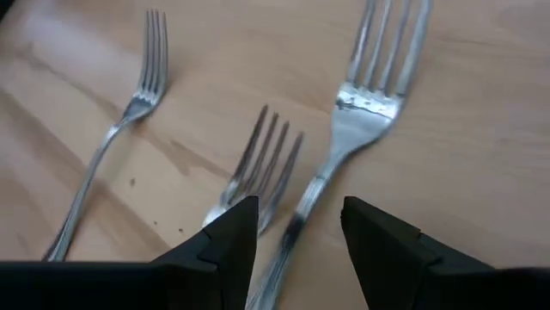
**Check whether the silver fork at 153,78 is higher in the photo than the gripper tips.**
yes

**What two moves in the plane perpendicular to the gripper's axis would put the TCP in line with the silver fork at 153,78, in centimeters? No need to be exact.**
9 left; 4 up

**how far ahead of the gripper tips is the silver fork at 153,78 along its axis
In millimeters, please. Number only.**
97

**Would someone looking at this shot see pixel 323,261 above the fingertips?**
no

